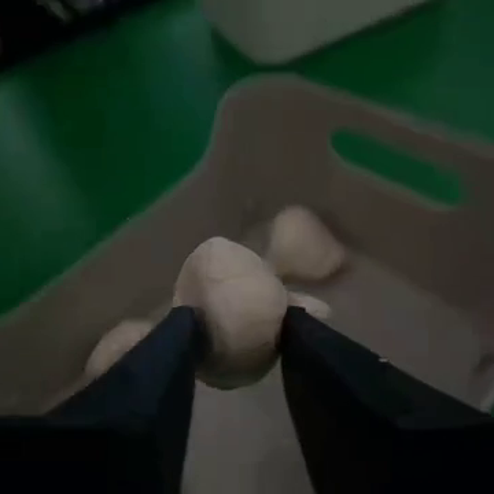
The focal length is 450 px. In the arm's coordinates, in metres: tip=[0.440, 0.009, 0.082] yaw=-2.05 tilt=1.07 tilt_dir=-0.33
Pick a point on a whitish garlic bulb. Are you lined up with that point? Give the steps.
Whitish garlic bulb: pixel (229, 323)
Spot straight below the gripper: (242, 325)
Offset right in the image ≈ 0.000 m
Offset up in the image ≈ -0.006 m
Image right, in the arm's axes = (cos(yaw), sin(yaw)) = (cos(-2.05), sin(-2.05)) = (-0.461, -0.887)
Image up, in the arm's axes = (-sin(yaw), cos(yaw)) = (0.887, -0.461)
Move = offset right × image right + offset up × image up = 0.000 × (-0.461, -0.887) + (-0.006) × (0.887, -0.461) = (-0.005, 0.003) m
Goal = tip + move = (0.440, 0.009) + (-0.005, 0.003) = (0.435, 0.012) m
Distance to move = √((-0.005)² + 0.003²) = 0.006 m
Lined up (within 0.02 m)? 0.006 < 0.02, so yes
